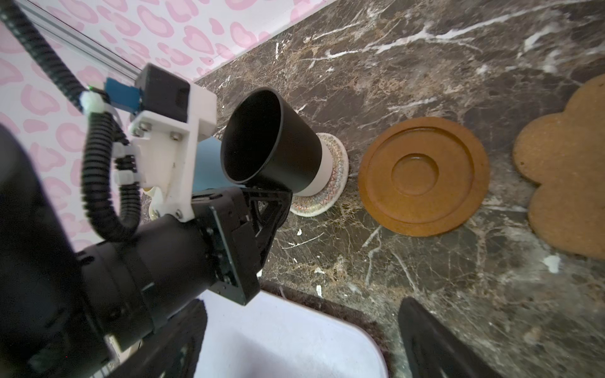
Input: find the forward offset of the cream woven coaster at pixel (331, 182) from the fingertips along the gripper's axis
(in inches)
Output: 6.7 in in the pointing direction.
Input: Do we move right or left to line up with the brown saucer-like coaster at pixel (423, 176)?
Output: Right!
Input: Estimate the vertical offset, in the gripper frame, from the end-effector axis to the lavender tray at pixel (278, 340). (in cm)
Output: The TCP, moving up or down in the end effector's frame to center on the lavender tray at pixel (278, 340), needs to go 17.6 cm down.
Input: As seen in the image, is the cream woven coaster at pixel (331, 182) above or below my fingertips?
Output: In the image, the cream woven coaster at pixel (331, 182) is above the fingertips.
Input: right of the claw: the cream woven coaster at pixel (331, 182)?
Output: Yep
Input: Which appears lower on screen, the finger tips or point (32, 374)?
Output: Point (32, 374) is lower in the image.
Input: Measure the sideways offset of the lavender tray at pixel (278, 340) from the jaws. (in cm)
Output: Maybe 2.5 cm left.
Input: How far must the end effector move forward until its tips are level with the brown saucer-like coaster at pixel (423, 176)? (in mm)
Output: I'd say 120 mm.
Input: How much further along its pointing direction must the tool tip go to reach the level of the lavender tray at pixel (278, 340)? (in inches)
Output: Approx. 3.5 in.
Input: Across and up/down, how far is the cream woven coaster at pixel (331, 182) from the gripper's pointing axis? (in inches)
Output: The gripper should go 1.6 in right and 0.9 in down.
